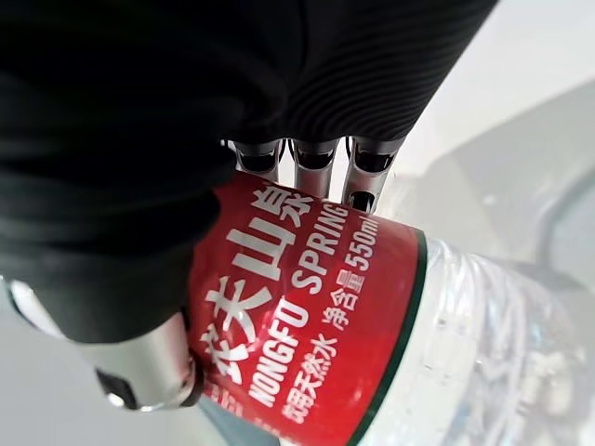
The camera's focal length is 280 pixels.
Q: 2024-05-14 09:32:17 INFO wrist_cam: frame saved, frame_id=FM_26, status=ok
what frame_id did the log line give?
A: The frame_id is FM_26.
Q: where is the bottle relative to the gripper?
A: The bottle is between the gripper's black and silver fingers.
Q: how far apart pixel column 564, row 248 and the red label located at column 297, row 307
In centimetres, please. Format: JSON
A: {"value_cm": 13.4}
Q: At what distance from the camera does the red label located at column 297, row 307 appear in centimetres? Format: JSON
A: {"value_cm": 7.5}
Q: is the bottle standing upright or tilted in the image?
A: It's tilted in the image.
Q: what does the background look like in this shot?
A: It's a plain, pale white-grey background with soft shadows and some blur.
